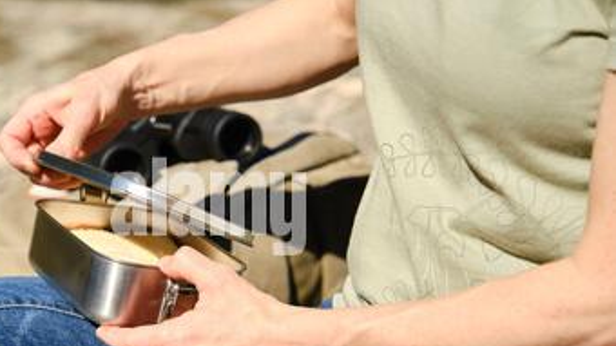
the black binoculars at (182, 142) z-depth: 64.0 in.
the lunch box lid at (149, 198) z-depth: 48.2 in.
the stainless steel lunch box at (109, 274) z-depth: 48.6 in.
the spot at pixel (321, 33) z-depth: 55.1 in.
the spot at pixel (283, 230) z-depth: 60.1 in.
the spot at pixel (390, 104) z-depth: 49.3 in.
